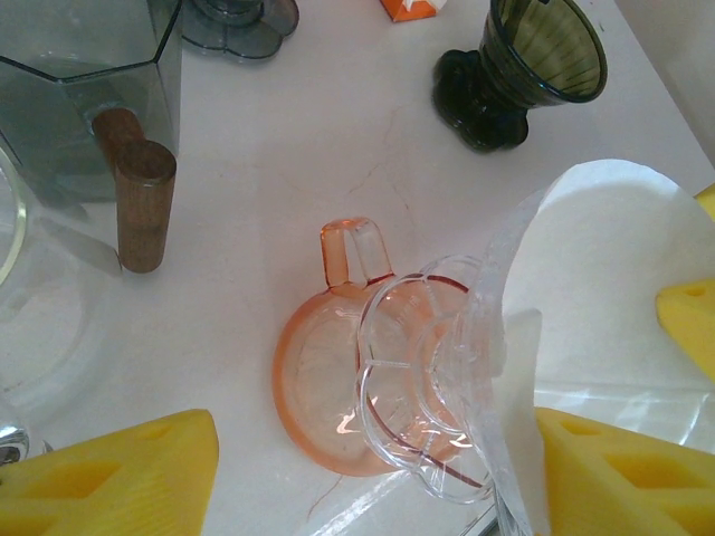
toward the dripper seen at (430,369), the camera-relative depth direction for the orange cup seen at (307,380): closer
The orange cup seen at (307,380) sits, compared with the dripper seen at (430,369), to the left in the photo.
